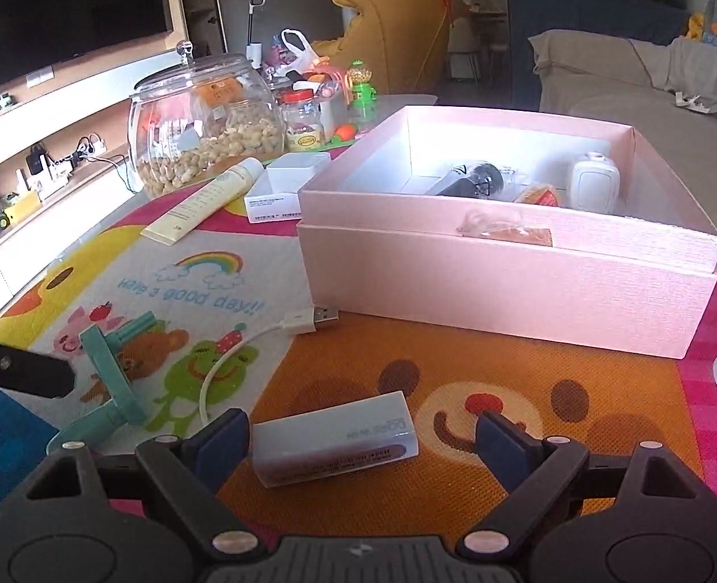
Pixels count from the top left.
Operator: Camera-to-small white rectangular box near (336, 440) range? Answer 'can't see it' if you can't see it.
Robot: approximately 142 millimeters
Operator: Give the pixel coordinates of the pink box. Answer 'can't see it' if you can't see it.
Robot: (503, 268)
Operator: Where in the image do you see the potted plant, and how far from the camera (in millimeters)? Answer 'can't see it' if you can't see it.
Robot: can't see it
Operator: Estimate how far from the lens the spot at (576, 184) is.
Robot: approximately 281 millimeters
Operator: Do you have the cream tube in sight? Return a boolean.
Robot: true
